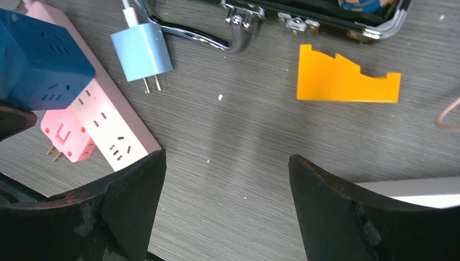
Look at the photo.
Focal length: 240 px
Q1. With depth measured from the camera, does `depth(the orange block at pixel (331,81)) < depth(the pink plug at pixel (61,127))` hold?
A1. yes

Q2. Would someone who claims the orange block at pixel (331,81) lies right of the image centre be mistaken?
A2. no

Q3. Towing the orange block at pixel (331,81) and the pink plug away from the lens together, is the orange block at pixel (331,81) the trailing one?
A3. yes

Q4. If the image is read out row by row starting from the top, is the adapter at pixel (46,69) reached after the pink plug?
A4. no

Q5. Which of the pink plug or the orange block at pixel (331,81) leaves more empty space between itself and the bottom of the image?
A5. the orange block

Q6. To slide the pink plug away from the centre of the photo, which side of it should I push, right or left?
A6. right

